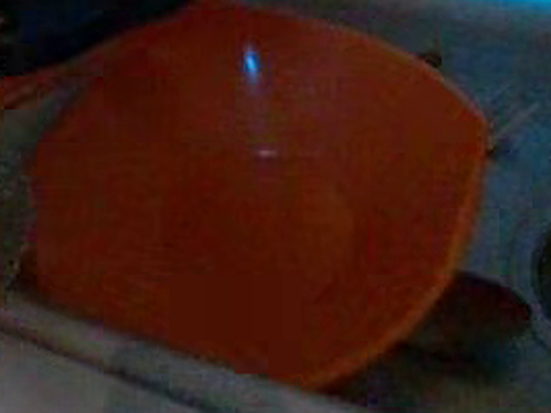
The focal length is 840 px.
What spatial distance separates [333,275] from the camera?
36.7cm

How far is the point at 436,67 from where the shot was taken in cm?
45.1

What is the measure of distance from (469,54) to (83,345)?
1.112ft

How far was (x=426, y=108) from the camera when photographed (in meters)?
0.375

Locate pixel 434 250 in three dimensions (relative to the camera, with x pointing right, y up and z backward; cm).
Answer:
(6.0, -1.6, -32.6)

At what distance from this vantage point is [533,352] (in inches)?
14.63

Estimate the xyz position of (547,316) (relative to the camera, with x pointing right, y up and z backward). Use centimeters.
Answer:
(12.0, -4.8, -38.1)

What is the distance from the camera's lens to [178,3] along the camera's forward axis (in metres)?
0.225

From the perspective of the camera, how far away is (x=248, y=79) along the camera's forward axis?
16.05 inches

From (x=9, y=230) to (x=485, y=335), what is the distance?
0.304 metres

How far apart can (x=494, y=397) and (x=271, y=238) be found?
11.5 cm

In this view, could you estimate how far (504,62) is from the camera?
1.474ft

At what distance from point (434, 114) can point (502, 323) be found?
0.095 m

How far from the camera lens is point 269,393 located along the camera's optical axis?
0.161 m

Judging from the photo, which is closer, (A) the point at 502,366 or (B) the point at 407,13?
(A) the point at 502,366
